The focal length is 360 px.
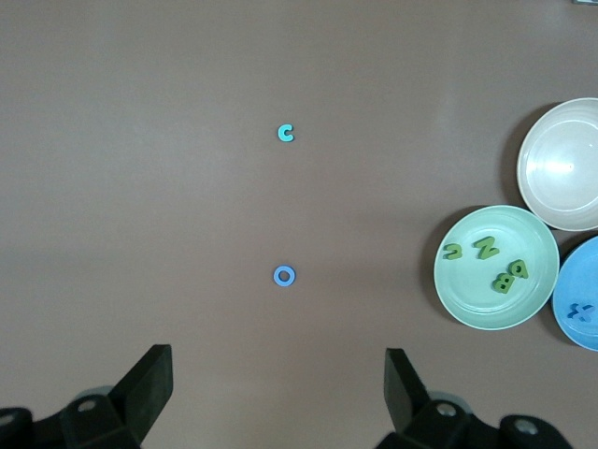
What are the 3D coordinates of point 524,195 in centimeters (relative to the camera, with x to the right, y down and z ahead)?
(33.7, -4.9, 54.3)

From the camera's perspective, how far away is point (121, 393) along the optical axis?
0.12m

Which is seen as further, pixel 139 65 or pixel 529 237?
pixel 529 237

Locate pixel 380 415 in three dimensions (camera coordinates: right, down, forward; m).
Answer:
(0.134, 0.317, 0.610)

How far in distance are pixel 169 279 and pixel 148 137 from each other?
21.8cm

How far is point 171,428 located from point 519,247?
64.2 centimetres

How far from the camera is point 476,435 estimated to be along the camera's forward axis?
0.10m

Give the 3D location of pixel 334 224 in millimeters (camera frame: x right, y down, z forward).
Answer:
(50, -7, 565)

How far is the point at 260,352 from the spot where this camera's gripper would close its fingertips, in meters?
0.45

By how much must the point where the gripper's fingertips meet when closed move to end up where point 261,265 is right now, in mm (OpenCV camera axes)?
(-54, -5, 407)

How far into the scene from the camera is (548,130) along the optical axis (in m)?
0.55

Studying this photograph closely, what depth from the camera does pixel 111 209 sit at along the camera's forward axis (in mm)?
552

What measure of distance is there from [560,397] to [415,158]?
1.582ft

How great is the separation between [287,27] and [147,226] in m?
0.36

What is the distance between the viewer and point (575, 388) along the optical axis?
2.016ft

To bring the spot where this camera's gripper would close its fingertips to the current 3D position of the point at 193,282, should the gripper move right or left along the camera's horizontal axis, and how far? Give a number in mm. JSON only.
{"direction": "left", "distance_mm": 160}

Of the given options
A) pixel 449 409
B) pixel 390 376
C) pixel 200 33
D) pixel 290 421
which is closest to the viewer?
pixel 449 409

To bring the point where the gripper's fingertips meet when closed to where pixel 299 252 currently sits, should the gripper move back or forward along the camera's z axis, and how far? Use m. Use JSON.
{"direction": "forward", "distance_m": 0.405}

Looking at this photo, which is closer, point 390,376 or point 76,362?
point 390,376

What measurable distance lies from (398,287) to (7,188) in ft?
2.04

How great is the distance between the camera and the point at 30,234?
21.80 inches

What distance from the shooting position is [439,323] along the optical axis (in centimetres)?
59.2

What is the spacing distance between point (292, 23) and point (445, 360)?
0.58 meters

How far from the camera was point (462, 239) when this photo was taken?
1.858 feet

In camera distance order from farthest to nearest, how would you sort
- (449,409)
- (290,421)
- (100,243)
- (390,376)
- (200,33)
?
(290,421)
(100,243)
(200,33)
(390,376)
(449,409)

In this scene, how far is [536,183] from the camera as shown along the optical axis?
1.836 feet
